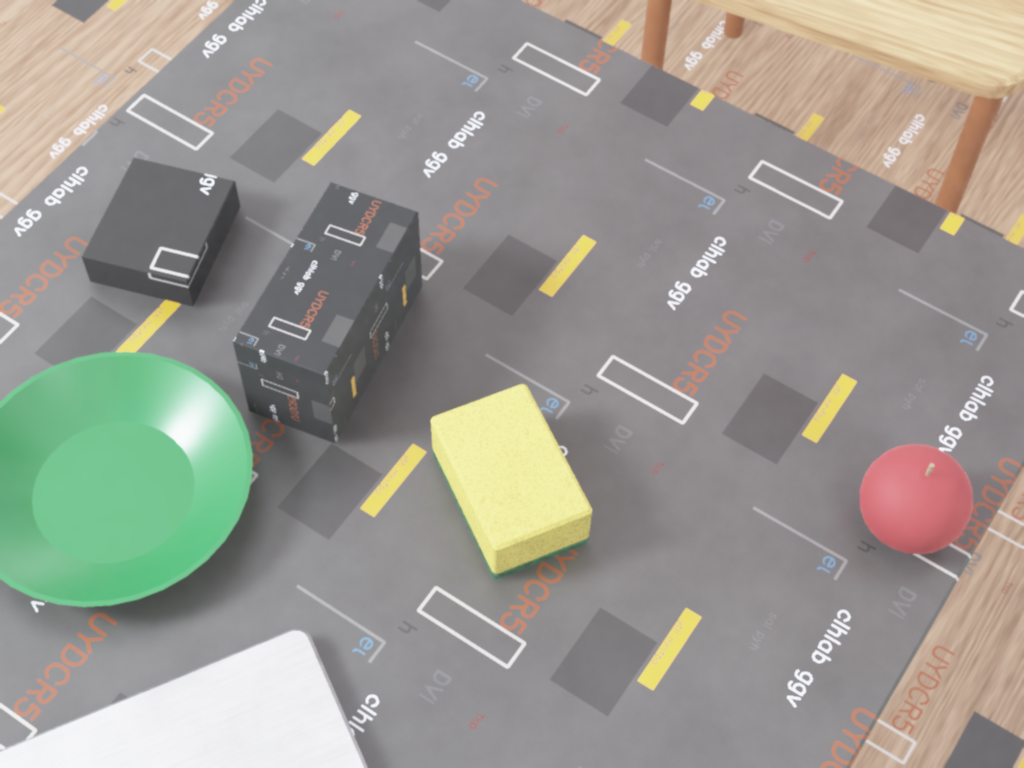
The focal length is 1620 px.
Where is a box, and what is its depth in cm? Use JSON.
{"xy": [162, 231], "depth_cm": 98.9}
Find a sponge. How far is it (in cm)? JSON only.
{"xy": [510, 481], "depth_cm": 88.6}
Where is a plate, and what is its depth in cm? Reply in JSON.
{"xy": [116, 477], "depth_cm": 92.4}
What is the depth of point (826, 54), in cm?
234.9
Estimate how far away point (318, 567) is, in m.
0.90
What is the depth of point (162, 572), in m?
0.88
